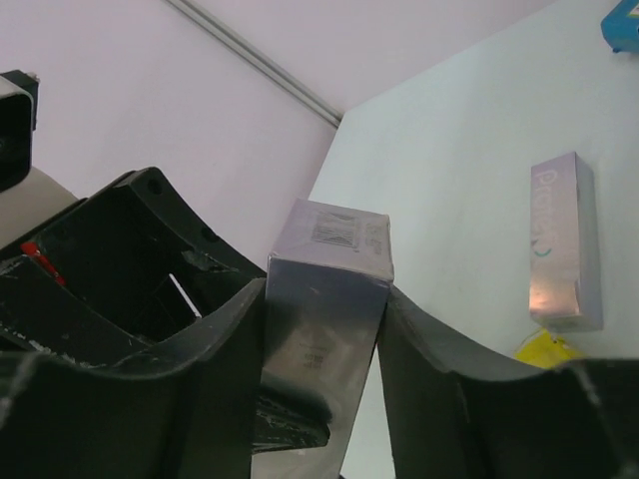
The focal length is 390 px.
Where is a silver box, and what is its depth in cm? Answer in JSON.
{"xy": [329, 279], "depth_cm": 11.6}
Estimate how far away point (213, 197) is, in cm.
85.6
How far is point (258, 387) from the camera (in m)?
0.118
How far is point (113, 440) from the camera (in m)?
0.045
